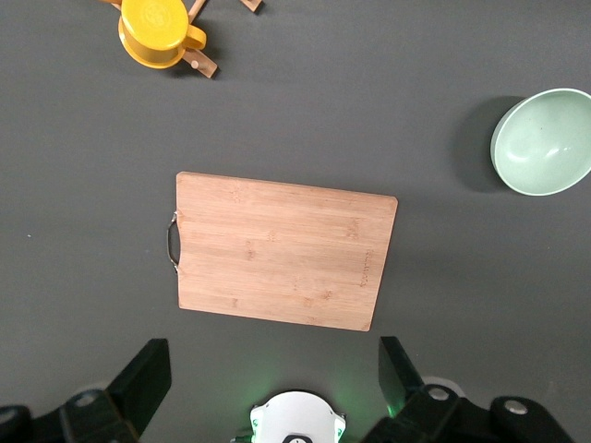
Where the bowl seen at [540, 145] is the reference, is the yellow cup right or left of it in the photo?
Left
Horizontal direction for moving the bowl seen at [540, 145] to the wooden cutting board seen at [273, 251]? (left/right)
Left
In the image, is the bowl seen at [540, 145] up or down from the wooden cutting board seen at [273, 251]?
Up
Is the wooden cutting board seen at [273, 251] closer to the camera than the yellow cup? Answer closer if so, farther if not.
Farther
Is the wooden cutting board seen at [273, 251] more than 24 inches wide? True or false?
False
Relative to the photo, should the wooden cutting board seen at [273, 251] be pushed down or up so it arrives at the yellow cup?
Up
